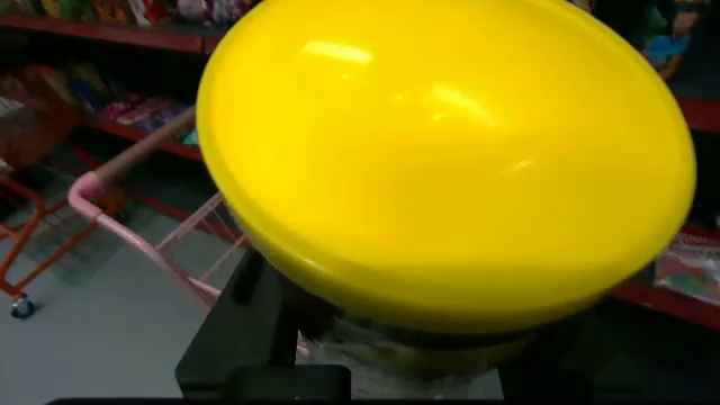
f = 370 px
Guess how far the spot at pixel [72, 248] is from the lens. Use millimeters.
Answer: ~1504 mm
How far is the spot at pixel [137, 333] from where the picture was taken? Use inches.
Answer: ~50.1 in
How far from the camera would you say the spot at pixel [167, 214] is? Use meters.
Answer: ~1.566 m
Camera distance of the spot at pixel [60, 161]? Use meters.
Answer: ~1.646 m
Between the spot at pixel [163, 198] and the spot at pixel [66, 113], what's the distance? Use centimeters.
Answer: ~46.0 cm
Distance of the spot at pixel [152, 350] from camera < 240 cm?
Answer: yep
